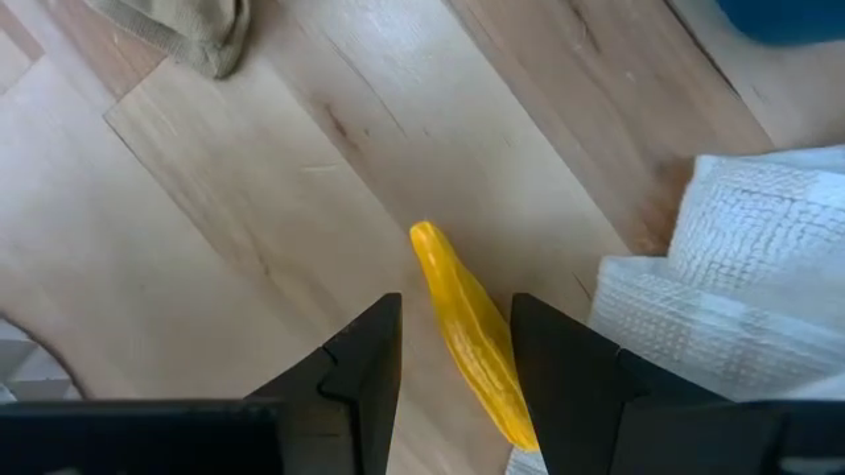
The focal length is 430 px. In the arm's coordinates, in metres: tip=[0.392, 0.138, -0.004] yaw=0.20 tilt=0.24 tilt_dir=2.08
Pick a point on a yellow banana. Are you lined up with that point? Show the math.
Yellow banana: at (473, 327)
Where the gripper would land: (464, 316)
Error right in the image ≈ 0.003 m
Error up in the image ≈ -0.003 m
Image right, in the arm's axes = (cos(yaw), sin(yaw)) = (cos(0.20), sin(0.20)) = (0.980, 0.199)
Image up, in the arm's axes = (-sin(yaw), cos(yaw)) = (-0.199, 0.980)
Move = error right · image right + error up · image up = 0.003 · (0.980, 0.199) + (-0.003) · (-0.199, 0.980) = (0.004, -0.002) m
New position = tip + move = (0.392, 0.138) + (0.004, -0.002) = (0.396, 0.136) m
Length of the move = √(0.004² + (-0.002)²) = 0.004 m
Lined up (within 0.02 m)? 0.004 < 0.02, so yes
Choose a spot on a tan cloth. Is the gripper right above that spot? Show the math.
Tan cloth: at (194, 28)
Where the gripper would land: (464, 316)
Error right in the image ≈ -0.070 m
Error up in the image ≈ 0.074 m
Image right, in the arm's axes = (cos(yaw), sin(yaw)) = (cos(0.20), sin(0.20)) = (0.980, 0.199)
Image up, in the arm's axes = (-sin(yaw), cos(yaw)) = (-0.199, 0.980)
Move = error right · image right + error up · image up = -0.070 · (0.980, 0.199) + 0.074 · (-0.199, 0.980) = (-0.083, 0.059) m
New position = tip + move = (0.392, 0.138) + (-0.083, 0.059) = (0.309, 0.197) m
Length of the move = √((-0.083)² + 0.059²) = 0.102 m
Lined up (within 0.02 m)? 0.102 ≥ 0.02, so no
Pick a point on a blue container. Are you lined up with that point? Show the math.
Blue container: at (782, 21)
Where the gripper would land: (464, 316)
Error right in the image ≈ 0.069 m
Error up in the image ≈ 0.069 m
Image right, in the arm's axes = (cos(yaw), sin(yaw)) = (cos(0.20), sin(0.20)) = (0.980, 0.199)
Image up, in the arm's axes = (-sin(yaw), cos(yaw)) = (-0.199, 0.980)
Move = error right · image right + error up · image up = 0.069 · (0.980, 0.199) + 0.069 · (-0.199, 0.980) = (0.054, 0.081) m
New position = tip + move = (0.392, 0.138) + (0.054, 0.081) = (0.446, 0.219) m
Length of the move = √(0.054² + 0.081²) = 0.097 m
Lined up (within 0.02 m)? 0.097 ≥ 0.02, so no
